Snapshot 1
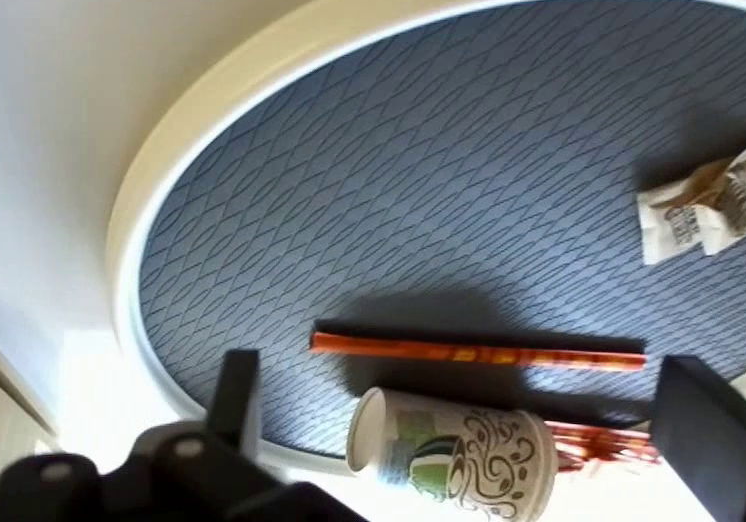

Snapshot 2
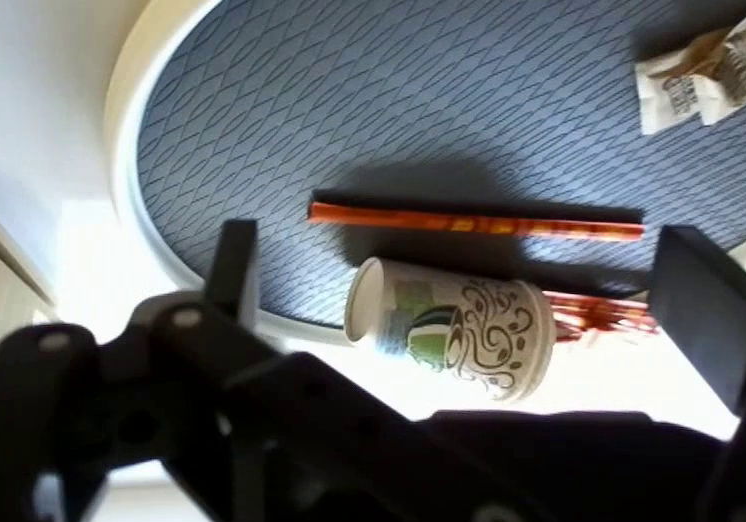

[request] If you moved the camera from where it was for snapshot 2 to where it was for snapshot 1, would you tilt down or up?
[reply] up
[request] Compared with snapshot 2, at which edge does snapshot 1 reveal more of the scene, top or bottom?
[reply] top
